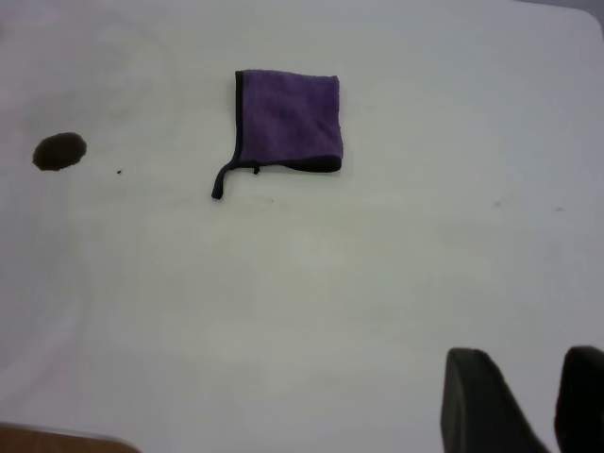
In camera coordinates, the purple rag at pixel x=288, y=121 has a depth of 59.3 cm.
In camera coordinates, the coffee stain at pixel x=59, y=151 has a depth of 57.4 cm.
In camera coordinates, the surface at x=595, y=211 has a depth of 56.1 cm.
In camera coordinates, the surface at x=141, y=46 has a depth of 64.9 cm.
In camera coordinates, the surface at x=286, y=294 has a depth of 50.7 cm.
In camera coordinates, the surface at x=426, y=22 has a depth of 68.5 cm.
